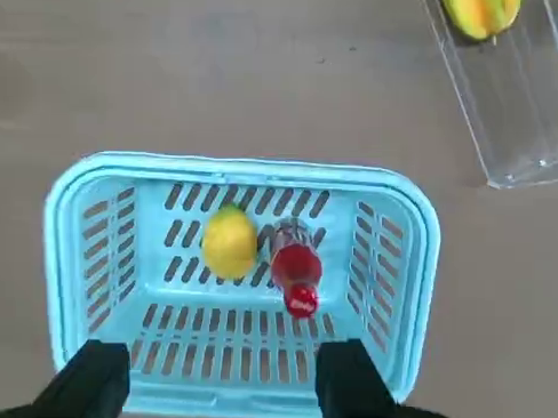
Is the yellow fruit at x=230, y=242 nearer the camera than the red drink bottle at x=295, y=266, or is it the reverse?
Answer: red drink bottle
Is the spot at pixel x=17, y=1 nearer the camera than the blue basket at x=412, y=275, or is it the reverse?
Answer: blue basket at x=412, y=275
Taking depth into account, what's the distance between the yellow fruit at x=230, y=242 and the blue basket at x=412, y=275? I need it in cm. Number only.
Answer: 19.7
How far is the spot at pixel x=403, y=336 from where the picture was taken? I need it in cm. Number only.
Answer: 39.2
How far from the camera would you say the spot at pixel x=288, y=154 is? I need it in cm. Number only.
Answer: 52.1
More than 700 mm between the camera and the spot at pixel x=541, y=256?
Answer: No
